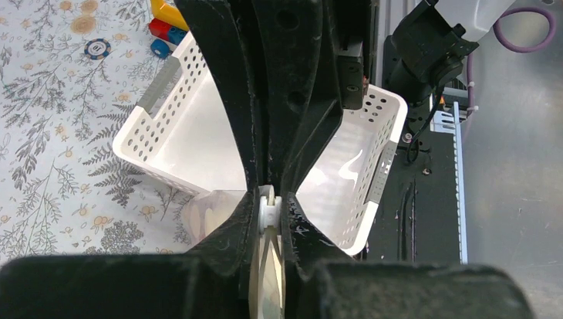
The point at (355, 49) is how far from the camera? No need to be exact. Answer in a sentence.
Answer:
It's 14 centimetres away.
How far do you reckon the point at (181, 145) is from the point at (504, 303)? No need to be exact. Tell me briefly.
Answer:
About 46 centimetres apart.
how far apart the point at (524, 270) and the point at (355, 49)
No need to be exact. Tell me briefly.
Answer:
Looks like 43 centimetres.
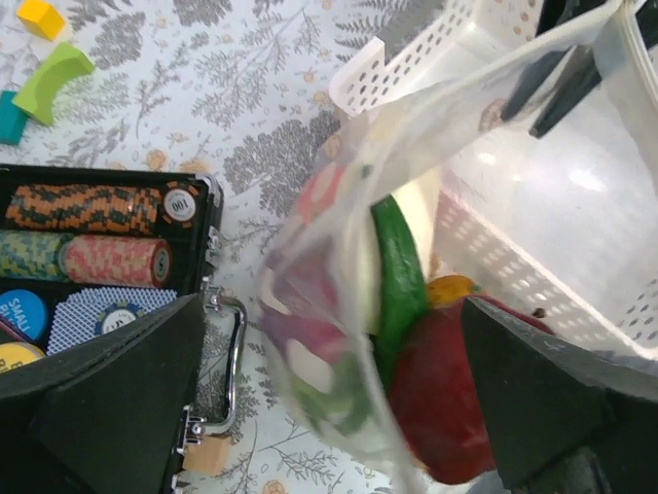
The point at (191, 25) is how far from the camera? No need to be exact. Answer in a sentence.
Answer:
It's 45 centimetres away.
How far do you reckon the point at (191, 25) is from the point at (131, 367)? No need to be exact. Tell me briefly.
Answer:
About 45 centimetres apart.
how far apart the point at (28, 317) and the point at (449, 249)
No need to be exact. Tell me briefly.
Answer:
Looks like 35 centimetres.
